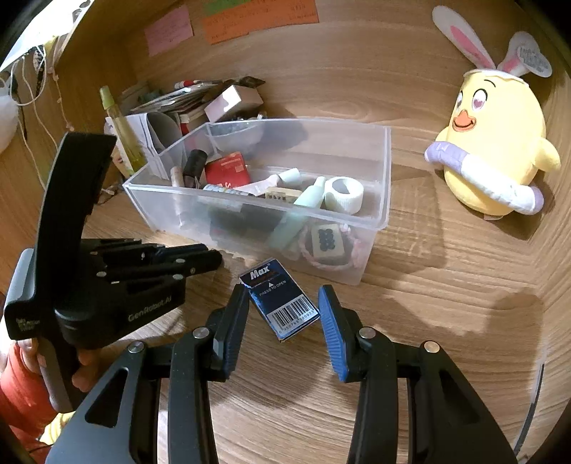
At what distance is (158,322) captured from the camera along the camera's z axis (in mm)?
165

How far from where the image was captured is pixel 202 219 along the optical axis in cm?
18.4

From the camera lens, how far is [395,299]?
0.150 metres

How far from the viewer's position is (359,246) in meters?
0.130

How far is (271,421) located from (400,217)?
0.218 meters

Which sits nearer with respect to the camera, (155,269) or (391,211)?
(155,269)

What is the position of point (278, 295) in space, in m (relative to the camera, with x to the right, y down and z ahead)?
(-0.002, 0.033, 0.123)

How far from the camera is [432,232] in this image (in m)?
0.187

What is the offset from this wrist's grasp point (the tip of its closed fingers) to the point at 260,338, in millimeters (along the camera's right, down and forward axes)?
(-16, 38, 19)

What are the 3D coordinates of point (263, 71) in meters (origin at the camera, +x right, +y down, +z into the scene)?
(-0.031, -0.282, 0.297)

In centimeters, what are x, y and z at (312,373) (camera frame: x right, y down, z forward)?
(2.1, 9.1, 12.6)

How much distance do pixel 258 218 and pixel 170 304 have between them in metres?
0.080

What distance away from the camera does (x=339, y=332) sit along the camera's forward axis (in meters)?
0.078

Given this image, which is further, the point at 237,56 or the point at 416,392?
the point at 237,56

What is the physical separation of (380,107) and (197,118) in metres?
0.300

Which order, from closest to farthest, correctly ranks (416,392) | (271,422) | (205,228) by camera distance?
(416,392)
(271,422)
(205,228)

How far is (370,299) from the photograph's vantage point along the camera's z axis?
155 millimetres

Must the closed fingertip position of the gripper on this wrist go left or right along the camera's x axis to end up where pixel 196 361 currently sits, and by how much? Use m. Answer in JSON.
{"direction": "left", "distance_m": 0.030}

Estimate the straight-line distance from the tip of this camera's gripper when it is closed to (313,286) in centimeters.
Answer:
5.1

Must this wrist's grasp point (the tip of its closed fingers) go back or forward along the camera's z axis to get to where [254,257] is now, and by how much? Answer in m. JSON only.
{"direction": "forward", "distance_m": 0.070}

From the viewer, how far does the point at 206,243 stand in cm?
22.2

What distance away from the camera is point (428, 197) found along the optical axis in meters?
0.222

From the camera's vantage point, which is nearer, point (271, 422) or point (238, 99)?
point (271, 422)

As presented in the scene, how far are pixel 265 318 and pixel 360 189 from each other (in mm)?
153

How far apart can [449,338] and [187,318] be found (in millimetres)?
212

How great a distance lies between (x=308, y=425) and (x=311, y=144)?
0.279m

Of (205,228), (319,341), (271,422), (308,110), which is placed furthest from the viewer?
(308,110)
